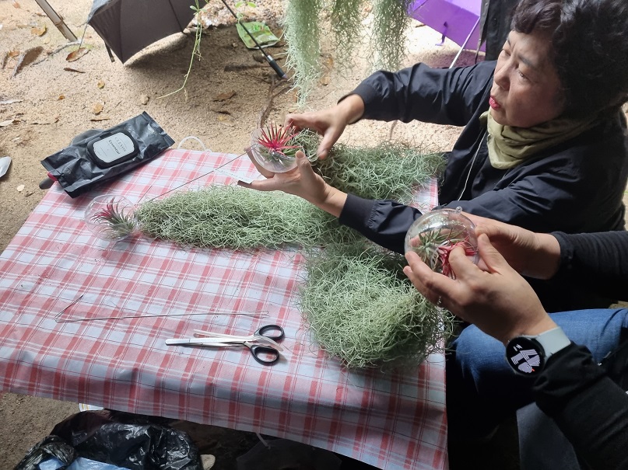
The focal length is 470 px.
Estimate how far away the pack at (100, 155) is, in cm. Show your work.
Opposite edges: (50, 179), (160, 126)
Real size: about 28.3 cm
Size in the image = sqrt((160 - 50)^2 + (179 - 126)^2) = 122 px
Depth = focal length * real size / size in the image = 470 * 28.3 / 122 = 109.0 cm
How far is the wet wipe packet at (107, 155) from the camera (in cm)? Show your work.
Opposite edges: (51, 178), (159, 126)
Real size: about 28.0 cm
Size in the image = sqrt((159 - 51)^2 + (178 - 126)^2) = 120 px
Depth = focal length * real size / size in the image = 470 * 28.0 / 120 = 109.7 cm
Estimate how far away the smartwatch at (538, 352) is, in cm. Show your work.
Opposite edges: (512, 370), (560, 327)
Real size: about 6.1 cm
Size in the image = sqrt((560 - 512)^2 + (370 - 327)^2) = 64 px
Depth = focal length * real size / size in the image = 470 * 6.1 / 64 = 44.8 cm
